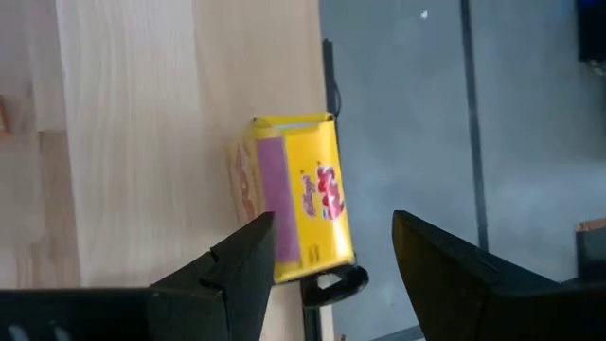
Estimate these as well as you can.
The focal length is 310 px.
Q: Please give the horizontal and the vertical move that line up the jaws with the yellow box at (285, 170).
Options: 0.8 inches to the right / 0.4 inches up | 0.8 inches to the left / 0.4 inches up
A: 0.8 inches to the left / 0.4 inches up
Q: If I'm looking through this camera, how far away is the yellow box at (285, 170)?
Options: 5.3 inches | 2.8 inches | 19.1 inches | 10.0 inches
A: 5.3 inches
